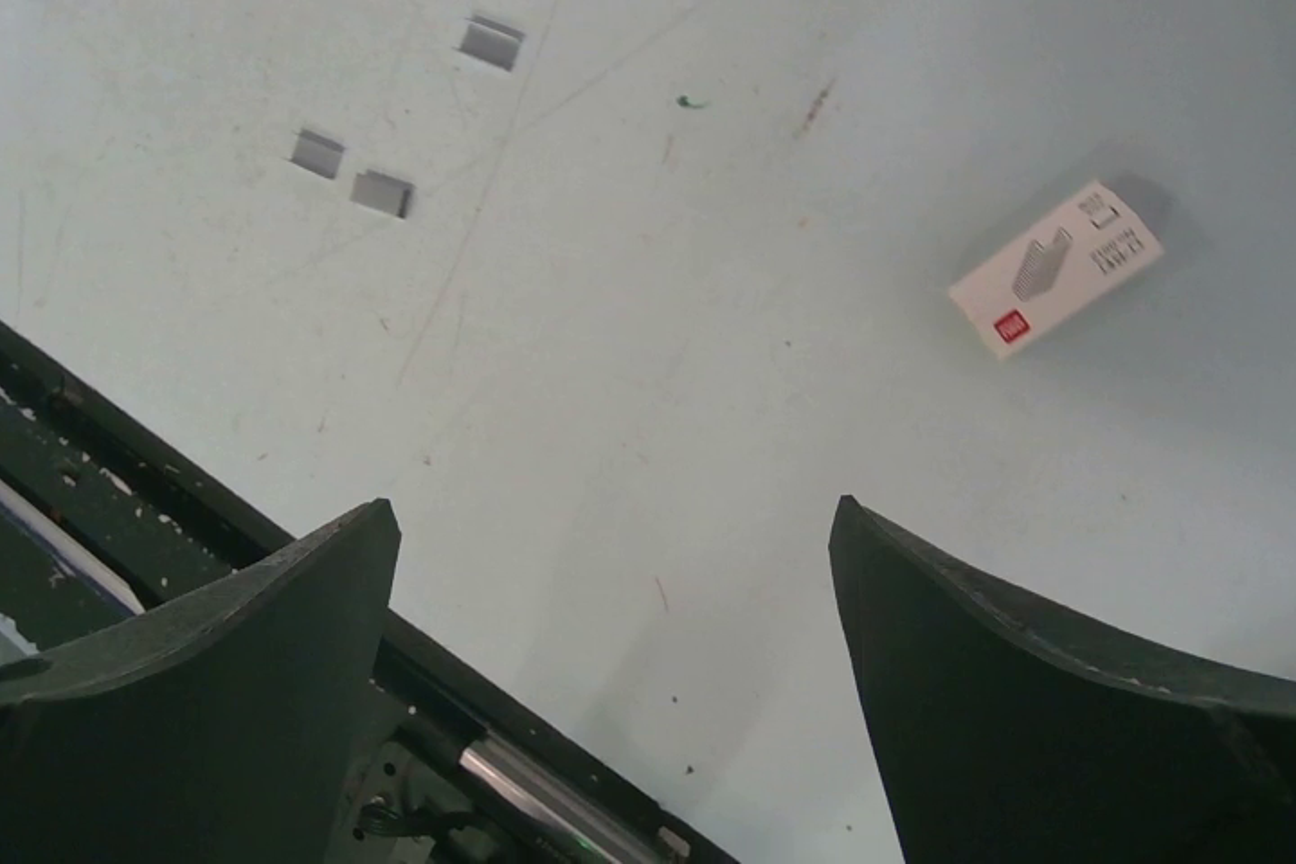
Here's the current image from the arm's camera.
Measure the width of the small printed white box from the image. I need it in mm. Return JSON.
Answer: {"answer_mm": 28}
